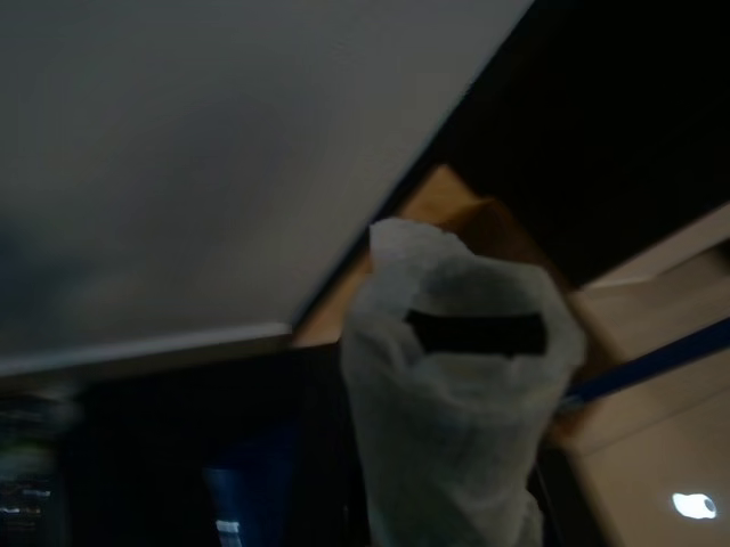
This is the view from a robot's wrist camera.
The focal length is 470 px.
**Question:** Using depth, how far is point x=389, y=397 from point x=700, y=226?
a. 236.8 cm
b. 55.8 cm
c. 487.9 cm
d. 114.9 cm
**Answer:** d

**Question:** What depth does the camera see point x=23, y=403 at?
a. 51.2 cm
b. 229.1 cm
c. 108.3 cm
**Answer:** a

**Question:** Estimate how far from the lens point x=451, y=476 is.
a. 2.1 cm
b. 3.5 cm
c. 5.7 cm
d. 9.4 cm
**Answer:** c

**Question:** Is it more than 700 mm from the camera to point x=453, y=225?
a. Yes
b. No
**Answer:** a

